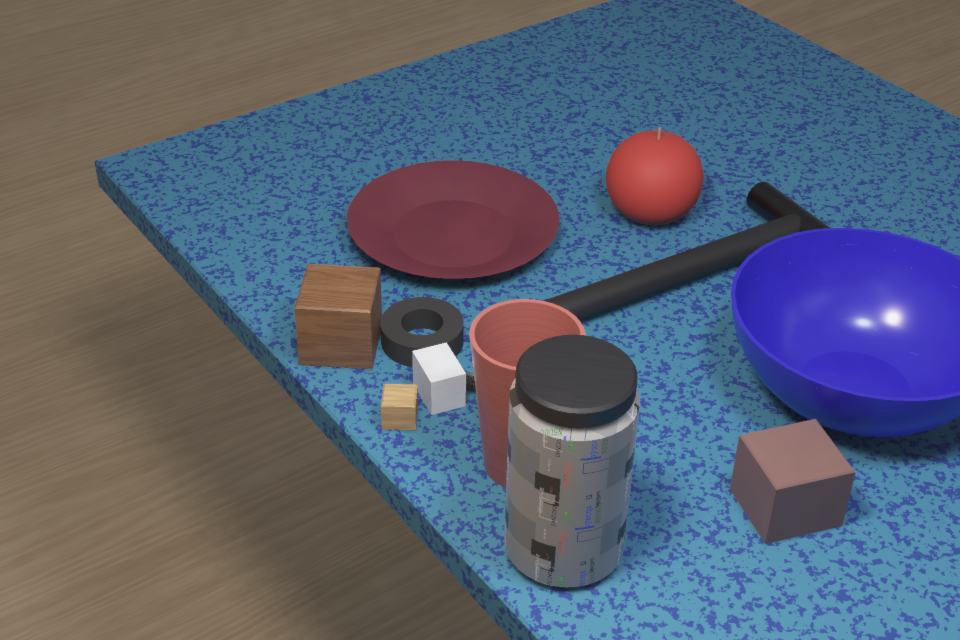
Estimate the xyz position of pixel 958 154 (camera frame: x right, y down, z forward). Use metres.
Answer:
(0.442, -0.153, 1.286)

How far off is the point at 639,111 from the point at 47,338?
3.509 feet

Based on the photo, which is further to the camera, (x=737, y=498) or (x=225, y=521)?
(x=225, y=521)

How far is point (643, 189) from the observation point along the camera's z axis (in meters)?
1.14

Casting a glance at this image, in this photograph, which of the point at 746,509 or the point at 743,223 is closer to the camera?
the point at 746,509

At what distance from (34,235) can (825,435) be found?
1.65 meters

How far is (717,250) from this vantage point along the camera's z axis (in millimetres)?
1116

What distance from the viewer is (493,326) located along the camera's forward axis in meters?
0.91

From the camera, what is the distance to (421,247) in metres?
1.15

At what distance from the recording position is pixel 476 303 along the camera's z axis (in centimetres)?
109.5

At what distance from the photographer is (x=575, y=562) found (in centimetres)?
84.5

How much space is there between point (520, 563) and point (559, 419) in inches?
5.06

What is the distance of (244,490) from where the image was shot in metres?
1.79

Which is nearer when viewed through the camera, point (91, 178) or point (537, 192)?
point (537, 192)

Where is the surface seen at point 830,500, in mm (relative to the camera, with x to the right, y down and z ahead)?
(224, 115, 889)

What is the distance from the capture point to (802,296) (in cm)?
105.7

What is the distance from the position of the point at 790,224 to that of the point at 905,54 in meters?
1.80
